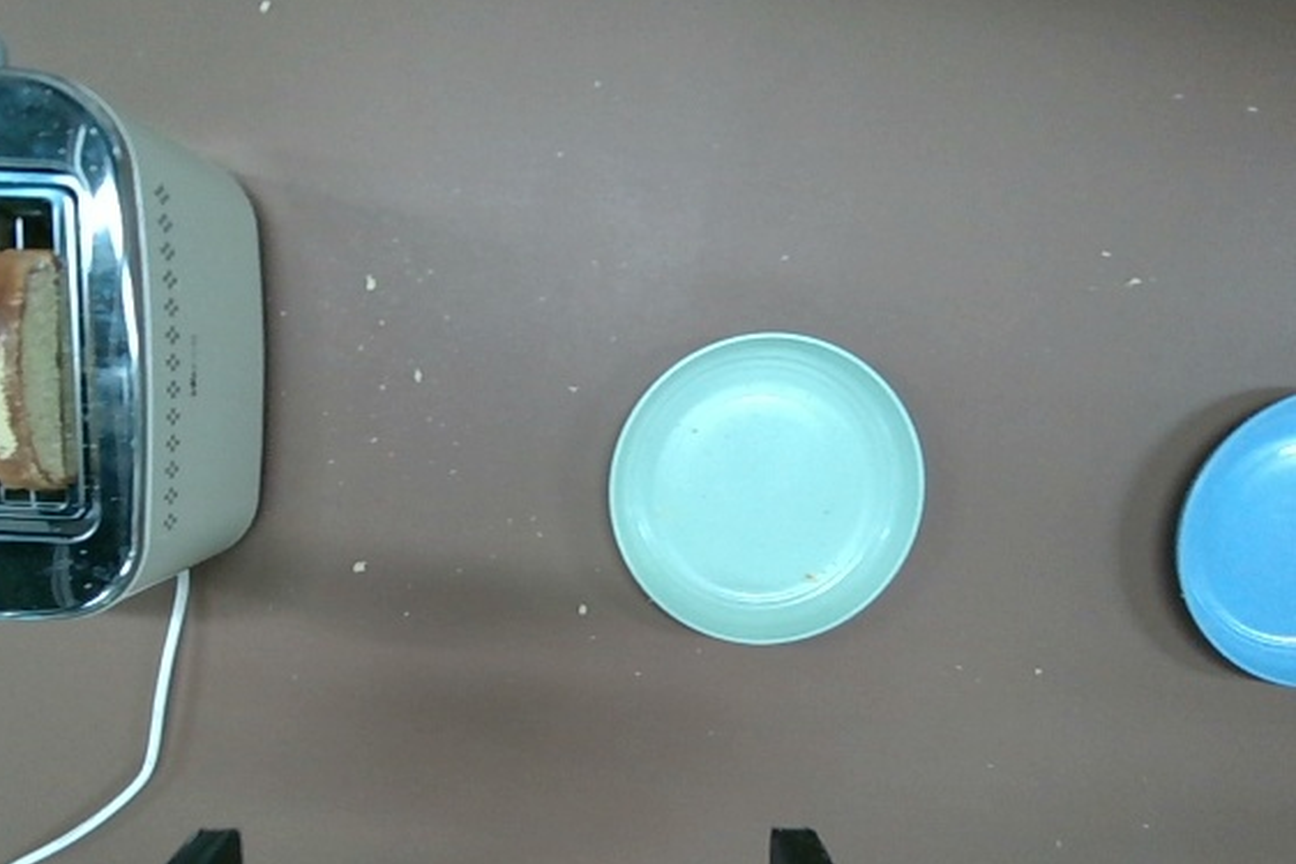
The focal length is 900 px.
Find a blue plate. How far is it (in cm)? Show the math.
Location: (1237, 533)
Edge pixels: (1236, 429), (1236, 664)
Size in the image = 664 − 429 = 235 px
Physical size ≈ 15.5 cm
Distance = focal length × physical size / size in the image = 900 × 15.5 / 235 = 59.4 cm
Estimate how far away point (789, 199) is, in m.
0.559
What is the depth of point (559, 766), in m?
0.617
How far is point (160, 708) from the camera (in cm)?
60.7
